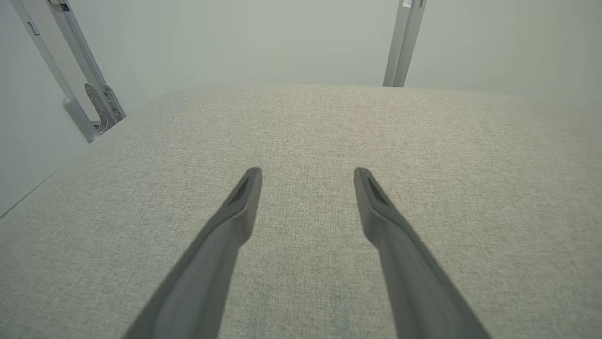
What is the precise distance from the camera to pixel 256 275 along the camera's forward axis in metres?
0.16

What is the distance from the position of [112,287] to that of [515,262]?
0.972 ft

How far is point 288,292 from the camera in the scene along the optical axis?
0.15m

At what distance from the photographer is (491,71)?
0.69 m

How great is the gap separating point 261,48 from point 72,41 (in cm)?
64.7

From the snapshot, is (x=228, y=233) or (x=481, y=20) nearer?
(x=228, y=233)

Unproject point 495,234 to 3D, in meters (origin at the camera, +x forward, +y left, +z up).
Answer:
(0.178, -0.155, -0.060)

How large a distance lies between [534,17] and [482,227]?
76.1 centimetres

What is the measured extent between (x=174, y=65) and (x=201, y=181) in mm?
707

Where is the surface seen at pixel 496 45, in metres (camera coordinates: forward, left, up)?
(0.637, -0.559, 0.330)

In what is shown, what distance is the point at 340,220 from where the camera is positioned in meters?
0.19

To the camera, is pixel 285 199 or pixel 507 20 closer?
pixel 285 199

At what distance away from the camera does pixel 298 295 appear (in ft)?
0.50

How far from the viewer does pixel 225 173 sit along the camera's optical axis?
9.30 inches

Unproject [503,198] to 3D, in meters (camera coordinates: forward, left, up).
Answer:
(0.203, -0.184, -0.036)

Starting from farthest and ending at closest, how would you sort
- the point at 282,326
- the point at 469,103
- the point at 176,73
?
the point at 176,73, the point at 469,103, the point at 282,326

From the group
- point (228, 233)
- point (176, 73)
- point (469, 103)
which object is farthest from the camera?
point (176, 73)

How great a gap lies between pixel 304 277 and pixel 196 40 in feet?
2.54

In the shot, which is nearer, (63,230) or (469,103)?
(63,230)

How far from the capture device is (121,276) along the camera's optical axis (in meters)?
0.16

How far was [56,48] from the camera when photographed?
26.76 inches

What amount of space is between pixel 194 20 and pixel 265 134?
23.54 inches

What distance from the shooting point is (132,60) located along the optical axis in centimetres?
75.6
